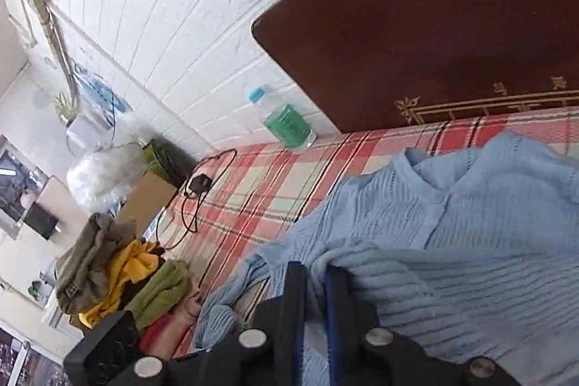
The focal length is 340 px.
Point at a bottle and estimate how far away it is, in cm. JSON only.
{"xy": [279, 117], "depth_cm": 62.5}
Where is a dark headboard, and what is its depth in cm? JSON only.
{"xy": [397, 38], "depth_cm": 34.4}
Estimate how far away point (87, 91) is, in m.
1.32
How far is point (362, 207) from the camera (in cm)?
38.6
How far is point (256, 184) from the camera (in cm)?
71.2
